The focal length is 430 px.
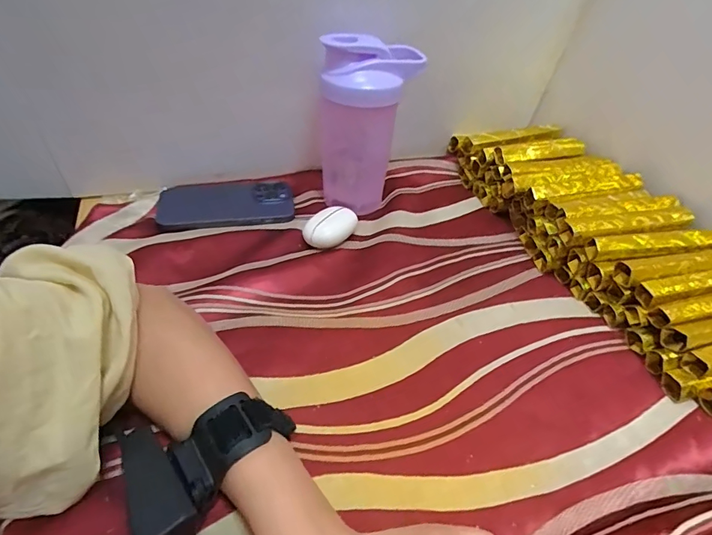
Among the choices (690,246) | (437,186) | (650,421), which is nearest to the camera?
(650,421)

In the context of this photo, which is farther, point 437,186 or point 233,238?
point 437,186

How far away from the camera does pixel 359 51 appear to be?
390 millimetres

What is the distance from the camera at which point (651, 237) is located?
40.3cm

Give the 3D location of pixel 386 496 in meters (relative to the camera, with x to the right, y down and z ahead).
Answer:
(0.020, 0.147, 0.273)

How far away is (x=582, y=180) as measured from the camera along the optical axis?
1.495ft

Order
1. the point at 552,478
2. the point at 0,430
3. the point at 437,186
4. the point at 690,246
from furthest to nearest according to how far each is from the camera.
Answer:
the point at 437,186 → the point at 690,246 → the point at 552,478 → the point at 0,430

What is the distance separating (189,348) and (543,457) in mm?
256

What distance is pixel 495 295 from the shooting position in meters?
0.412

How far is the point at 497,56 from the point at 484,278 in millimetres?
300

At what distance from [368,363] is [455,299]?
11.3cm

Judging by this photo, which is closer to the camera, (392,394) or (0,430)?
(0,430)

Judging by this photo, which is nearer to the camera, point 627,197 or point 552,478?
point 552,478

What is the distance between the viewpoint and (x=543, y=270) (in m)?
0.442

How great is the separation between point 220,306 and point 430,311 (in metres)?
0.189

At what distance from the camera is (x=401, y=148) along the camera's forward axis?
2.014 feet

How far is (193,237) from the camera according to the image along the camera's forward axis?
0.443m

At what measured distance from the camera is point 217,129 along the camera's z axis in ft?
1.833

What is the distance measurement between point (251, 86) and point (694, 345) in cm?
47.0

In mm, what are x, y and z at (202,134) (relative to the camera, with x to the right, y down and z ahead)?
(-204, -176, 562)

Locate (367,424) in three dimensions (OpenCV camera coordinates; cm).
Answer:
(0.8, 11.3, 30.7)

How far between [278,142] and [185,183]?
160 millimetres

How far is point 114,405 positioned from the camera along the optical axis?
25.7cm
